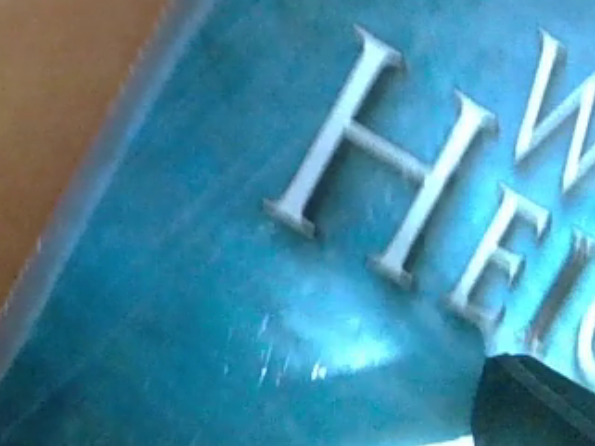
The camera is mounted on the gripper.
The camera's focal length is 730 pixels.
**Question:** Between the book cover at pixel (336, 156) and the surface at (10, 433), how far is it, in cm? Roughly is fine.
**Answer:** 5 cm

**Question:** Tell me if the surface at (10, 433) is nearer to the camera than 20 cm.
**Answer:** yes

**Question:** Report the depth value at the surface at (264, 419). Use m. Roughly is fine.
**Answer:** 0.09 m

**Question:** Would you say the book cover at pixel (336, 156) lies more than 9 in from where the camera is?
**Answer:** no

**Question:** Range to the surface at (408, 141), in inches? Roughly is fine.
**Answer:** 4 in

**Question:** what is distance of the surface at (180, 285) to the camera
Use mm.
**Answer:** 87 mm

